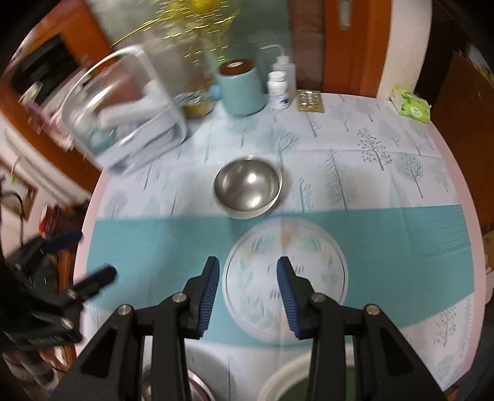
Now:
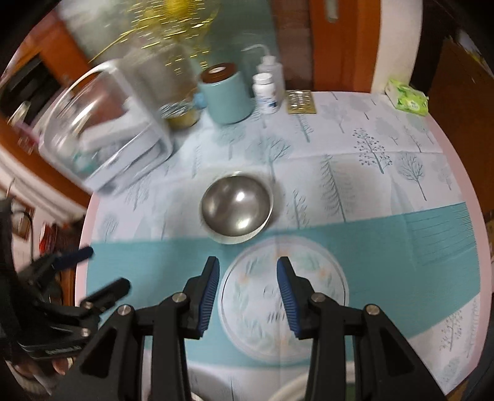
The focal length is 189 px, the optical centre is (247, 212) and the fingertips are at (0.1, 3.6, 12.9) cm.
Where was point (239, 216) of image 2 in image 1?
[250, 194]
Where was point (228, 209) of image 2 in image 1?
[240, 188]
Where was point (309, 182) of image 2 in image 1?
[314, 172]
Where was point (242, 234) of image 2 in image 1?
[252, 210]
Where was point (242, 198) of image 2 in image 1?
[254, 179]
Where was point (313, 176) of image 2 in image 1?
[319, 167]
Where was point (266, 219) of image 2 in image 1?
[274, 200]
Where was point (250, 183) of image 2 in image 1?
[262, 167]
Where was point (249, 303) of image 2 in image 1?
[253, 280]
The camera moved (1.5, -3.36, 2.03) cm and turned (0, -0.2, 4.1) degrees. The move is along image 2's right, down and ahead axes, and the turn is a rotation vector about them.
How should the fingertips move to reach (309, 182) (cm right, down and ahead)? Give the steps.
Match in image 1: (314, 172)
Lens distortion: too large to triangulate
Depth by eye ≈ 32.8 cm
Right of the camera ≈ 11.2 cm
Down from the camera ≈ -5.5 cm
Offset = (right, down, depth) - fingertips = (11.2, -5.5, 32.8) - (0.1, 3.6, 12.9) = (11.1, -9.1, 19.9) cm
Would the fingertips close on that exact spot? no
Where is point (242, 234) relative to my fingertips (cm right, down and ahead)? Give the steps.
Match in image 1: (252, 210)
Lens distortion: small
Without the rotation = (252, 210) rotated by (0, 0.2, -4.1) degrees = (253, 210)
Shift in y = 210 - 234 = -24 px
Pixels from centre = 210 - 212 = -2 px
Depth = (focal length × move down - pixels from centre × move ahead) / shift = (189 × (-3.36) - (-2) × 2.03) / (-24) = (-635.04 - (-4.06)) / (-24) = -630.98 / (-24) = 26.3 cm
Right of the camera = (x - centre x) × depth / focal length = (242 - 247) × 26.3 / 189 = -0.7 cm
Down from the camera = (y - centre y) × depth / focal length = (234 - 212) × 26.3 / 189 = 3.1 cm
Offset = (right, down, depth) - fingertips = (-0.7, 3.1, 26.3) - (0.1, 3.6, 12.9) = (-0.8, -0.5, 13.4) cm
Would the fingertips close on that exact spot? no
